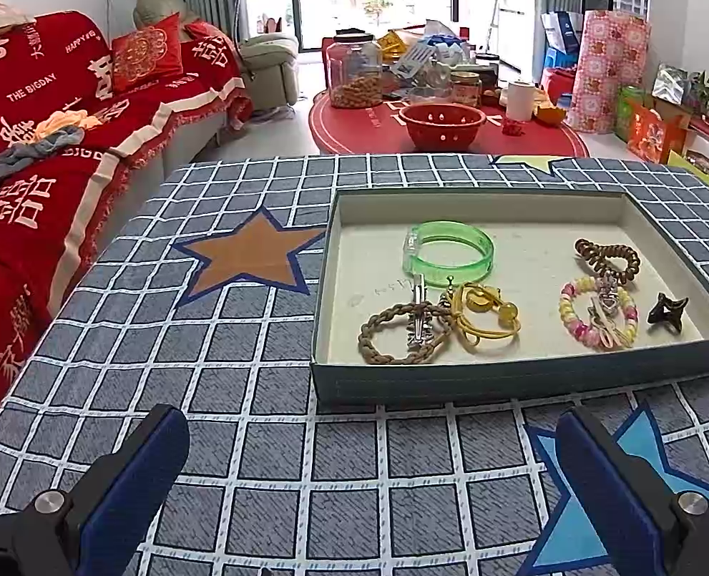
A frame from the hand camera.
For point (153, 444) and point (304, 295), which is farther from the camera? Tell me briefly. Looks like point (304, 295).
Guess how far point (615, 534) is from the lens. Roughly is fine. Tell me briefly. 68mm from the camera.
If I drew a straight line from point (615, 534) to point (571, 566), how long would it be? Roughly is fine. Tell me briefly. Roughly 127mm.
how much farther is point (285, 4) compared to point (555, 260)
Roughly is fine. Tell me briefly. by 3550mm
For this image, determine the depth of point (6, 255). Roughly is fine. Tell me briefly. About 693mm.
